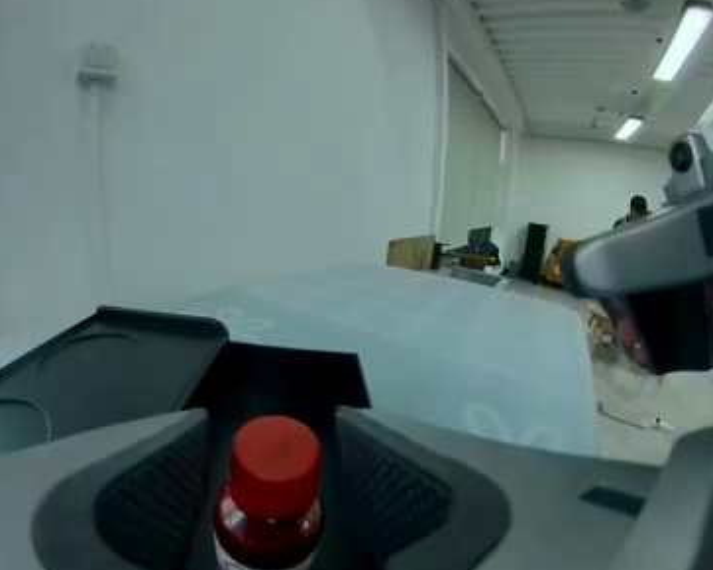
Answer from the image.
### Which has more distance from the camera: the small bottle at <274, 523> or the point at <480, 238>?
point at <480, 238>

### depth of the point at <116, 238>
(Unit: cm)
51.3

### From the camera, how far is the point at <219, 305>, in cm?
45.2

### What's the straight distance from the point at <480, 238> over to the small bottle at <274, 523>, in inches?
173.2

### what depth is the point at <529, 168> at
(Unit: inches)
182.4

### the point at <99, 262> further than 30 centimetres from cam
yes

